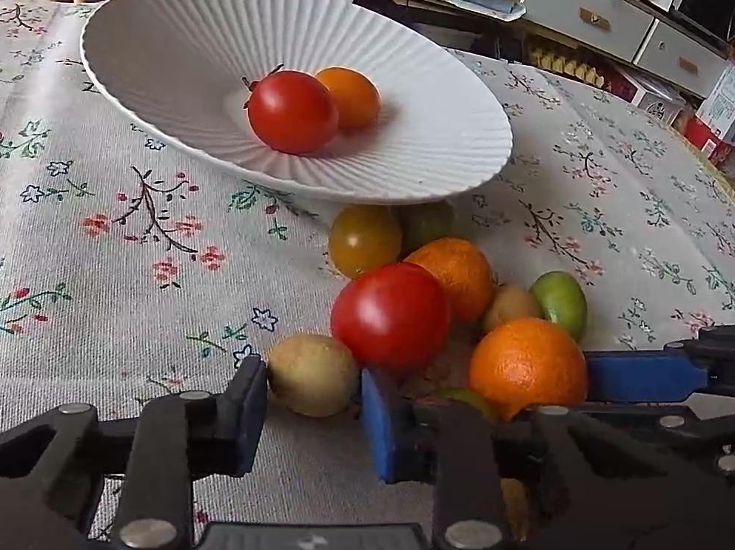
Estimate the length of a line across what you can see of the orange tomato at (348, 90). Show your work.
True size ~ 3.5 cm
Edges: (338, 66), (366, 130)
Size in pixels = sqrt((366 - 338)**2 + (130 - 66)**2) = 70 px
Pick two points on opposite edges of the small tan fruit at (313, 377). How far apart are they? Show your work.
True size ~ 2.3 cm
Edges: (313, 333), (313, 418)
Size in pixels = 418 - 333 = 85 px
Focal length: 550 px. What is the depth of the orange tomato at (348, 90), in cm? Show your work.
Distance from the camera = focal length * true size / size in pixels = 550 * 3.5 / 70 = 27.5 cm
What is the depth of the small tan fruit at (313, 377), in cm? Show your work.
Distance from the camera = focal length * true size / size in pixels = 550 * 2.3 / 85 = 14.9 cm
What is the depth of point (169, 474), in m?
0.073
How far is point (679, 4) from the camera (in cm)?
120.9
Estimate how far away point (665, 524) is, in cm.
5.3
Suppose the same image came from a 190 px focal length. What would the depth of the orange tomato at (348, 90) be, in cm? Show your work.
Distance from the camera = focal length * true size / size in pixels = 190 * 3.5 / 70 = 9.5 cm
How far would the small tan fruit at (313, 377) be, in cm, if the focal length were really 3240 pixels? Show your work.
Distance from the camera = focal length * true size / size in pixels = 3240 * 2.3 / 85 = 87.7 cm
